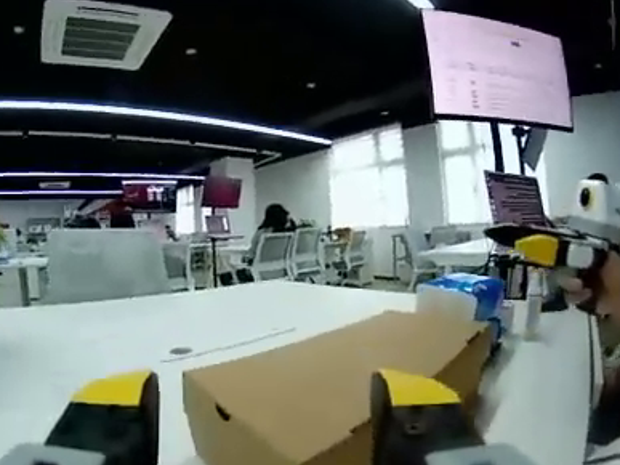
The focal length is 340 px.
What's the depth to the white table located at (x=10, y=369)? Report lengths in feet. Its depth is about 1.1 feet.
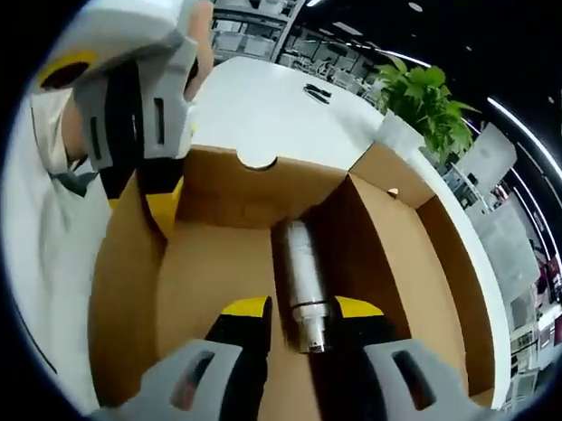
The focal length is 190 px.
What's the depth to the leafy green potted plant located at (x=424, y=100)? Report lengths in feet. Its depth is about 1.1 feet.
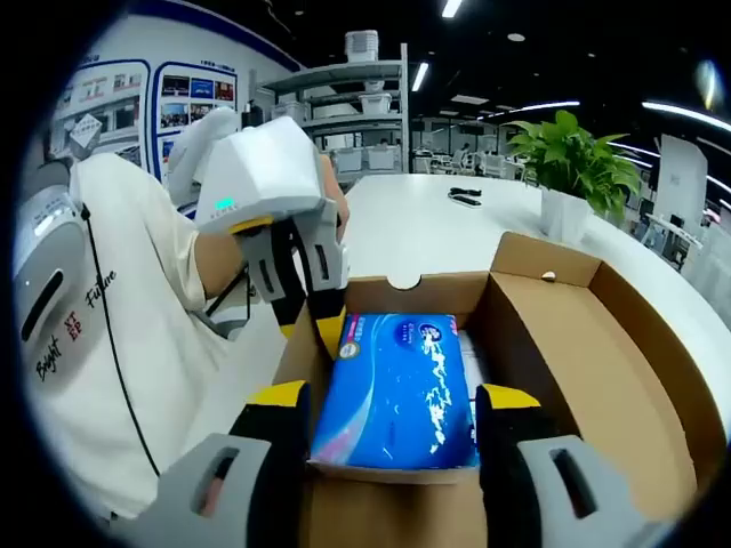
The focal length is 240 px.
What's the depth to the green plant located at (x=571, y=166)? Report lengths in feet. Its depth is about 1.2 feet.
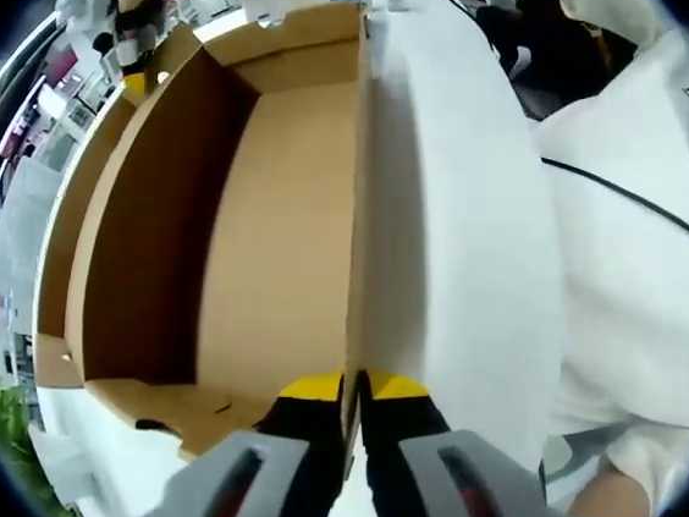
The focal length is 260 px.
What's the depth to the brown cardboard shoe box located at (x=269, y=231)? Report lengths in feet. Its depth is about 0.6 feet.
